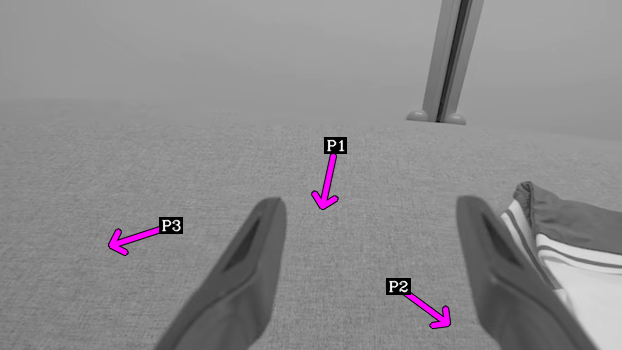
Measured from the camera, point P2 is 20.7 cm away.
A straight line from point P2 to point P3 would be 18.9 cm long.
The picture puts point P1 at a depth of 28.9 cm.
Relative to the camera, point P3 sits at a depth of 26.0 cm.
